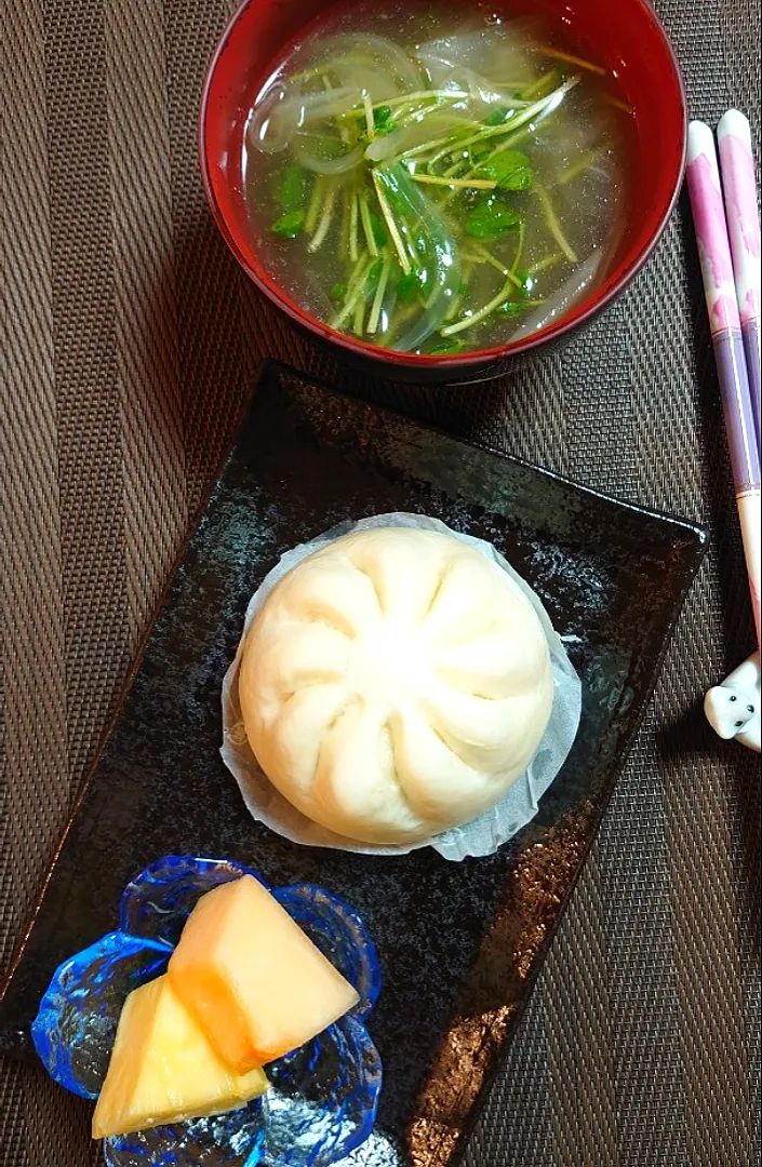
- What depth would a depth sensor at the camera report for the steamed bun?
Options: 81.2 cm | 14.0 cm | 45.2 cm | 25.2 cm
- 45.2 cm
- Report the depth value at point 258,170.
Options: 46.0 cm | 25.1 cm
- 46.0 cm
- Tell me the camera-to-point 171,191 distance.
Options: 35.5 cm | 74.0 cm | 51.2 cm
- 51.2 cm
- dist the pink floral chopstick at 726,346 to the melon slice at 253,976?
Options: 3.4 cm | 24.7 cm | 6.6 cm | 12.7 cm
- 24.7 cm
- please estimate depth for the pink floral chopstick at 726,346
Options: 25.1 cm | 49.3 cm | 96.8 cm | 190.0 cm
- 49.3 cm
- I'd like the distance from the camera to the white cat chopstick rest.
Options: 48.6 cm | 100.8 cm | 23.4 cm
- 48.6 cm
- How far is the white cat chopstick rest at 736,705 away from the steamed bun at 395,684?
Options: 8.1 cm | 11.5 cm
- 11.5 cm
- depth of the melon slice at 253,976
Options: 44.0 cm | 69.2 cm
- 44.0 cm
